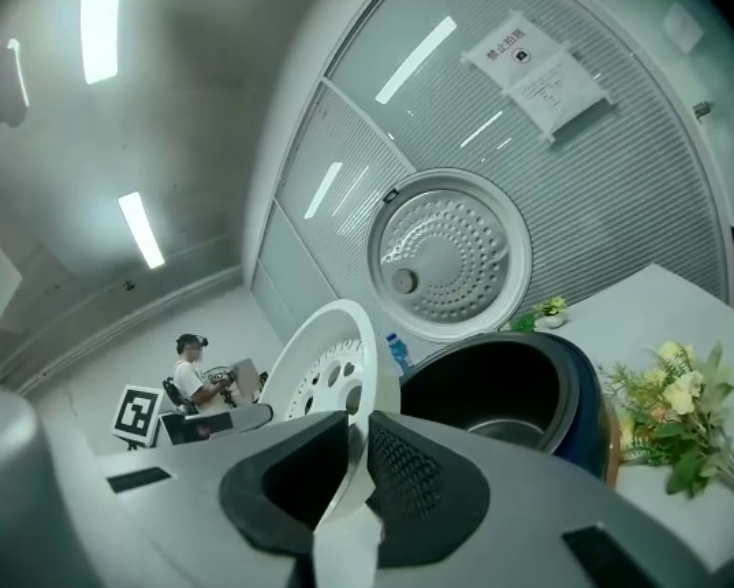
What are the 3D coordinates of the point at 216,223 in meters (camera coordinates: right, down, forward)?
(-2.149, -1.057, 2.511)

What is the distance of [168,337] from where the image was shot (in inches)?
100.15

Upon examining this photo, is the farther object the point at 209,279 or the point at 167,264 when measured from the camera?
the point at 209,279

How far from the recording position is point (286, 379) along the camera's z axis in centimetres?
21.9

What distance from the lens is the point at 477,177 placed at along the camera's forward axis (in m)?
0.239

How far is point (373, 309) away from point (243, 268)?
9.131 ft

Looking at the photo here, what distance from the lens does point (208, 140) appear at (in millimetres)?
1588

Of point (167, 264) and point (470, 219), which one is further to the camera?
point (167, 264)

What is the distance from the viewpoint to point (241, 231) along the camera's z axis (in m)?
2.645

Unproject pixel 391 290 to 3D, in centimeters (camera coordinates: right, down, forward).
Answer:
(4.6, -0.7, 38.4)

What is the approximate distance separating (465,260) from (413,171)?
849mm

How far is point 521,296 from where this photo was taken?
24.5 cm

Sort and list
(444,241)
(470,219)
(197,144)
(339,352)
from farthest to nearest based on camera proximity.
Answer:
(197,144)
(444,241)
(470,219)
(339,352)

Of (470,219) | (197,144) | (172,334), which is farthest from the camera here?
(172,334)

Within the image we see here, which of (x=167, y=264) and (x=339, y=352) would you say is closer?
(x=339, y=352)

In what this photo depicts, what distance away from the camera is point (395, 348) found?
2.509 feet

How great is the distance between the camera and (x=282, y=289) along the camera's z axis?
2477 mm

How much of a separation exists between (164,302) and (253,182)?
97.22 inches

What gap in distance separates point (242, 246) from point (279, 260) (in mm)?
1134

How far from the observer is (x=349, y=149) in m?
1.105

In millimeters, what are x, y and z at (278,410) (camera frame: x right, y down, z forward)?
(-104, 137, 209)

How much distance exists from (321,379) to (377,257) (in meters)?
0.252

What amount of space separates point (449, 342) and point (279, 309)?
287.5 cm
